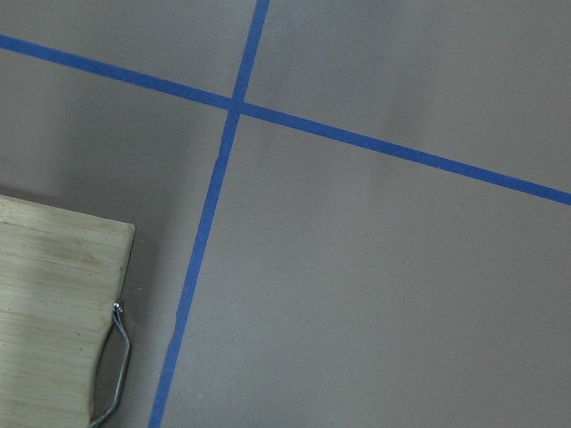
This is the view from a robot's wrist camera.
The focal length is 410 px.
> How far apart, point to point, are pixel <50, 397> and pixel <78, 31>?
[A] 16.5 cm
[B] 29.0 cm
[B] 29.0 cm
> How far apart, point to point, are pixel <471, 303> and pixel <268, 400>?
[A] 36.9 cm
[B] 10.8 cm
[C] 5.8 cm
[D] 19.9 cm
[D] 19.9 cm
> How far apart, point to point, are pixel <57, 30> and pixel <202, 199>?
[A] 17.4 cm
[B] 35.8 cm
[A] 17.4 cm
> what depth is pixel <471, 303> at
[A] 37.0 cm
[B] 22.2 cm
[A] 37.0 cm
> Check whether the distance from the camera to pixel <78, 31> exceeds 20 cm.
[A] Yes
[B] No
[A] Yes
> In this picture, how far from the camera is pixel <50, 397>?
[A] 15.9 cm
[B] 32.2 cm
[B] 32.2 cm
> Find the depth of pixel <57, 30>.
[A] 32.6 cm
[B] 17.8 cm
[A] 32.6 cm
